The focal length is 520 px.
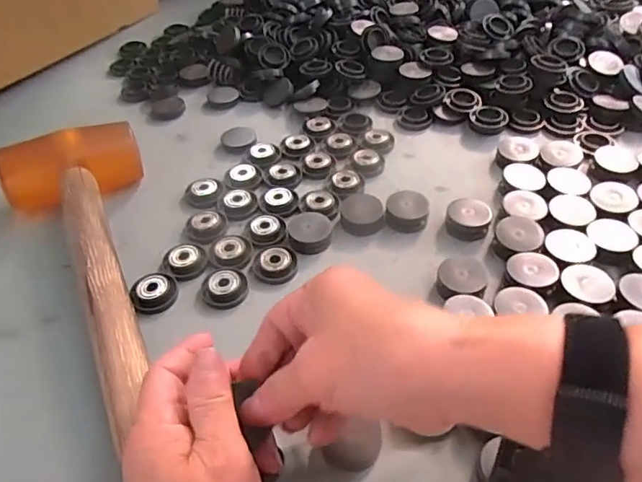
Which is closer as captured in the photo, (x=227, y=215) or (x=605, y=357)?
(x=605, y=357)

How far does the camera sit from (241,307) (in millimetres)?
360

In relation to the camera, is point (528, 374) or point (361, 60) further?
point (361, 60)

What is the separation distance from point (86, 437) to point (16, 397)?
0.194ft

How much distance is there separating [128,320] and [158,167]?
0.183 metres

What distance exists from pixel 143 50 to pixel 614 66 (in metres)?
0.514

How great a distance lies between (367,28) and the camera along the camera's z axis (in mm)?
558

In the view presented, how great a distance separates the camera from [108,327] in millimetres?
310

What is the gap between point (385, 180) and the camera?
1.482 feet

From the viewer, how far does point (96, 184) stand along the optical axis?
16.32 inches

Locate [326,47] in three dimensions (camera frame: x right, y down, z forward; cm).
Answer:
(0.5, -20.8, 56.2)

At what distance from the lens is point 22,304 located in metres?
0.360

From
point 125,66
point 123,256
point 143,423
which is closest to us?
point 143,423

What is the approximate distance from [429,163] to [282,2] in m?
0.296

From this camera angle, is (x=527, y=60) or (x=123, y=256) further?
(x=527, y=60)

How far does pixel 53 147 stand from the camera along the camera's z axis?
1.367 ft

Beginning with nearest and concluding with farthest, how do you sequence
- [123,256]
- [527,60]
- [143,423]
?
[143,423] → [123,256] → [527,60]

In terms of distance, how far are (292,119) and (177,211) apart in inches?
6.11

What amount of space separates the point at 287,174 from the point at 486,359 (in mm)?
290

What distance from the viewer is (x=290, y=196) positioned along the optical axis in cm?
42.7

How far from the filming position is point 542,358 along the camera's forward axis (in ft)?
0.614

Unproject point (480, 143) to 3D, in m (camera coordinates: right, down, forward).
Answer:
(0.146, -0.089, 0.483)

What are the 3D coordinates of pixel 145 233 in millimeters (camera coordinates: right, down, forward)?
(-140, -6, 411)
